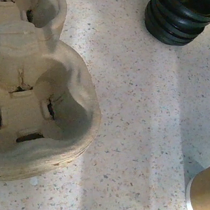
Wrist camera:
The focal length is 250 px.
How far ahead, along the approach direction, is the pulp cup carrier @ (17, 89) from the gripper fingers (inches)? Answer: Roughly 5.4 inches.
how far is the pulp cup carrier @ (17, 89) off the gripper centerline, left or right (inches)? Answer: 3.1 inches left.
